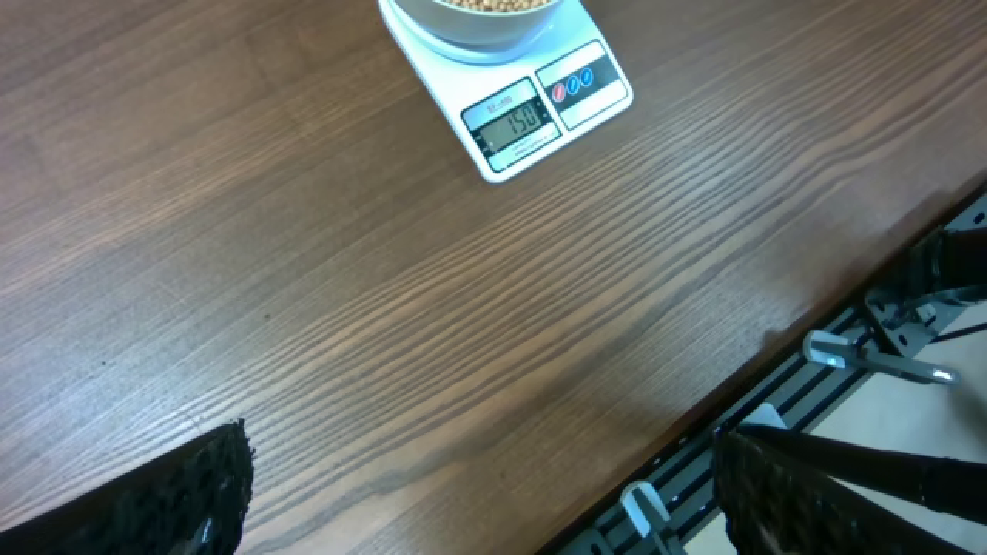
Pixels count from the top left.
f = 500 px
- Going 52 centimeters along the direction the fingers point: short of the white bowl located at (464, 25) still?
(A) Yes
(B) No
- B
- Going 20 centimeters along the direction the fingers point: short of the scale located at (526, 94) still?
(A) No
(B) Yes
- B
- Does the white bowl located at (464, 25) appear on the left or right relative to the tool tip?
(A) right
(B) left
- B
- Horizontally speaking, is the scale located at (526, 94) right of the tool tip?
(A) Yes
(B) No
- A
